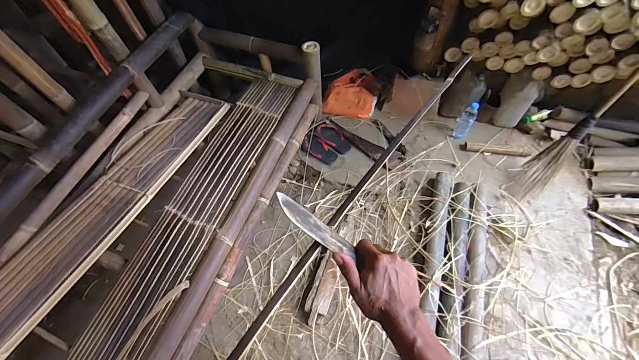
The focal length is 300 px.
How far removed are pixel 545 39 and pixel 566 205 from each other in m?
0.745

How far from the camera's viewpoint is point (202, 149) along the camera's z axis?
4.039 ft

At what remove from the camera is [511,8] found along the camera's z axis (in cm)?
104.4

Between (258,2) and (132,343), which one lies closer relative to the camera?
(132,343)

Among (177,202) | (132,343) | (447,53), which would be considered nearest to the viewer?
(132,343)

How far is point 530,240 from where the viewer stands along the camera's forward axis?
1.279m

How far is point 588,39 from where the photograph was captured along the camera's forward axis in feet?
3.369

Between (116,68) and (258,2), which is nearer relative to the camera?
(116,68)

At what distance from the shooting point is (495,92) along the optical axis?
4.957 feet

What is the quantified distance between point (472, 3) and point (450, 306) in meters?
1.106

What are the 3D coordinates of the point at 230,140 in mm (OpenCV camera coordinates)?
(-367, -163, 1243)

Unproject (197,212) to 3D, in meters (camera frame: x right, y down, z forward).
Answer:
(-0.447, 0.119, 1.105)

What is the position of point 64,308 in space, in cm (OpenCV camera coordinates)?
(-107.8, 54.3, 127.6)

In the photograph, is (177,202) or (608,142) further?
(608,142)

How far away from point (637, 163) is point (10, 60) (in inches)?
91.87

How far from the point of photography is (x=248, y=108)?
1.313 m

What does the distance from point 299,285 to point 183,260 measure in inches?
18.91

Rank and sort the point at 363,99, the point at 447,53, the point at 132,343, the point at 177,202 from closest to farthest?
the point at 132,343
the point at 177,202
the point at 447,53
the point at 363,99

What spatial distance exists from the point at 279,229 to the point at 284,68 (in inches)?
34.47

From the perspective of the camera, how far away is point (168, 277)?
1.012 metres

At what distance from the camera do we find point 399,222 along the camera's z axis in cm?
134.8

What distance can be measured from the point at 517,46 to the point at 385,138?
642 millimetres

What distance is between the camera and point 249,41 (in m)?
1.347
